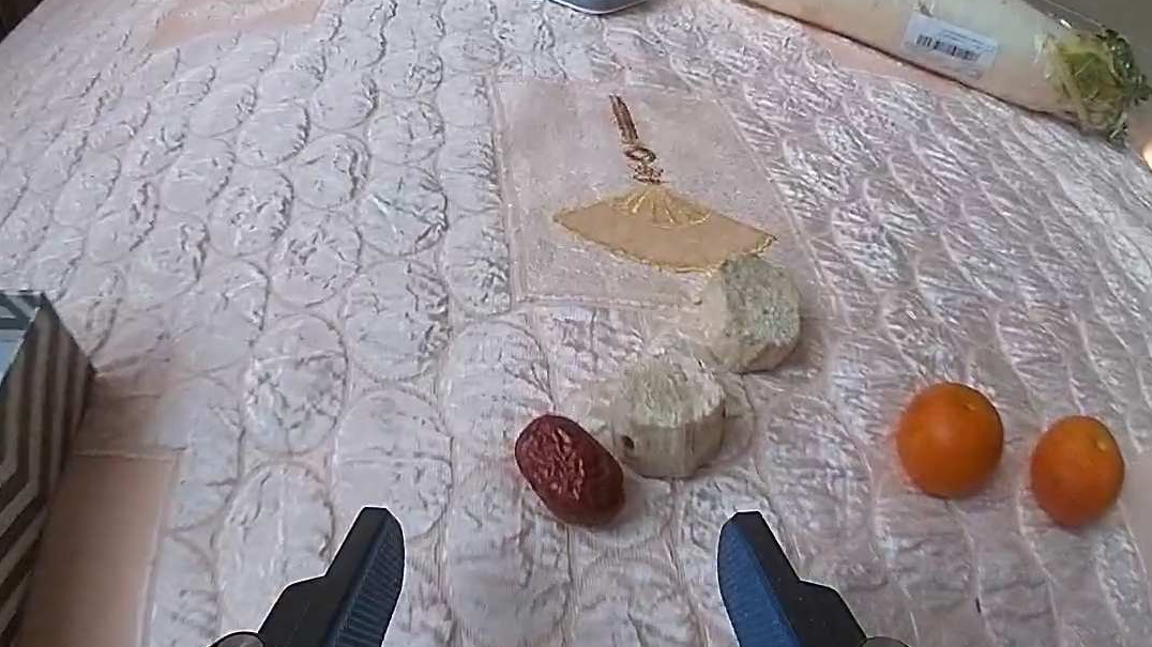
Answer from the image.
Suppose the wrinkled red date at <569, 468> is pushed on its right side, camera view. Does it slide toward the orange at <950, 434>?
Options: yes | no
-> no
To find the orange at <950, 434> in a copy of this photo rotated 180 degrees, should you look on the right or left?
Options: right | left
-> left
